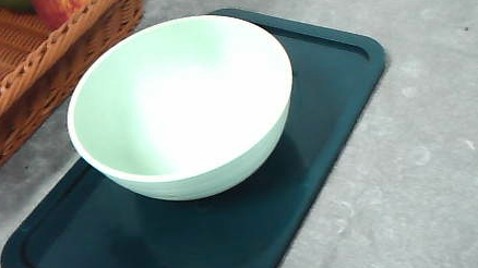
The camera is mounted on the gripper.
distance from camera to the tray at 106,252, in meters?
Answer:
0.302 meters
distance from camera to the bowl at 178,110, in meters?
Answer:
0.342 meters
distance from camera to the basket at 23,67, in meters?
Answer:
0.329 meters
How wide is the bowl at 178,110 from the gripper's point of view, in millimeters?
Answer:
130 millimeters
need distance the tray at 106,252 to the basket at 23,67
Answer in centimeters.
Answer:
13.7 centimeters
